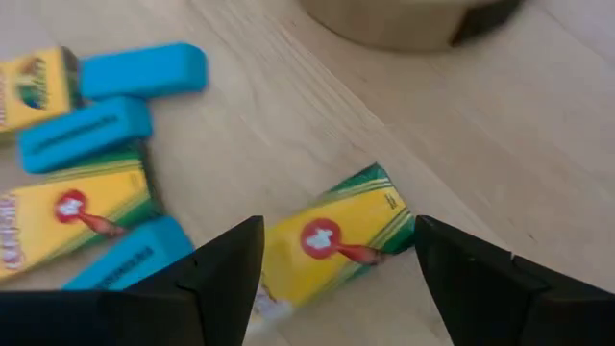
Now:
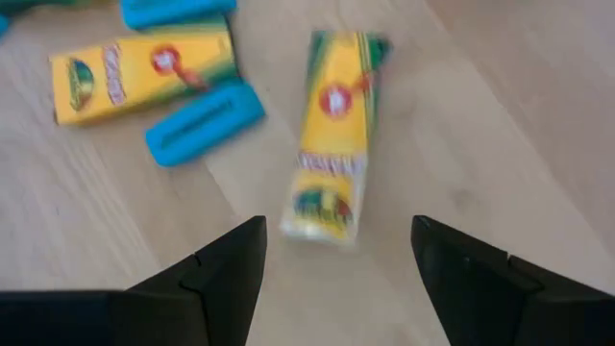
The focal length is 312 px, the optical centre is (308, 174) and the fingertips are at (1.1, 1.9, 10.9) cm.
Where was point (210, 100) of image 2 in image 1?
[124, 248]
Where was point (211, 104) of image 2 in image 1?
[125, 253]
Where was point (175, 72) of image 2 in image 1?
[82, 219]
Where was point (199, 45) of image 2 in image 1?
[109, 185]
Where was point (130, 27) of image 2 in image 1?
[29, 172]
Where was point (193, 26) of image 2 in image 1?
[101, 164]
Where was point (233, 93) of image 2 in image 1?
[152, 235]
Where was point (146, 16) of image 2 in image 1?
[47, 159]
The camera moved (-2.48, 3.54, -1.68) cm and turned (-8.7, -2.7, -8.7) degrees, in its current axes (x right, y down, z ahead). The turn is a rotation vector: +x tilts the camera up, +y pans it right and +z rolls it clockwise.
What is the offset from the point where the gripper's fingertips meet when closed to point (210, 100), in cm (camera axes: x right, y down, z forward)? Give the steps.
Same point in image 1: (124, 248)
Lens distortion: small
Corrected for the turn = (124, 248) rotated by (8.7, 2.7, 8.7) degrees = (141, 172)
Shift in y = 172 - 100 = 72 px
Pixels from centre = 172 - 174 = -2 px
Depth = (focal length × move down - pixels from centre × move ahead) / shift = (312 × 3.54 - (-2) × (-1.68)) / 72 = (1104.48 - 3.36) / 72 = 1101.12 / 72 = 15.3 cm
Right of the camera = (x - centre x) × depth / focal length = (210 - 308) × 15.3 / 312 = -4.8 cm
Down from the camera = (y - centre y) × depth / focal length = (100 - 174) × 15.3 / 312 = -3.6 cm
From the fingertips = (right, down, depth) - fingertips = (-4.8, -3.6, 15.3) - (1.1, 1.9, 10.9) = (-5.9, -5.5, 4.4) cm
Would the fingertips close on that exact spot? no
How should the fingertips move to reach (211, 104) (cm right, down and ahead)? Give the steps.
Same point in image 1: (125, 253)
Lens distortion: small
Corrected for the turn = (125, 253) rotated by (8.7, 2.7, 8.7) degrees = (142, 177)
Shift in y = 177 - 104 = 73 px
Pixels from centre = 177 - 174 = 3 px
Depth = (focal length × move down - pixels from centre × move ahead) / shift = (312 × 3.54 - 3 × (-1.68)) / 73 = (1104.48 - (-5.04)) / 73 = 1109.52 / 73 = 15.2 cm
Right of the camera = (x - centre x) × depth / focal length = (211 - 308) × 15.2 / 312 = -4.7 cm
Down from the camera = (y - centre y) × depth / focal length = (104 - 174) × 15.2 / 312 = -3.4 cm
From the fingertips = (right, down, depth) - fingertips = (-4.7, -3.4, 15.2) - (1.1, 1.9, 10.9) = (-5.8, -5.3, 4.3) cm
Would the fingertips close on that exact spot? no
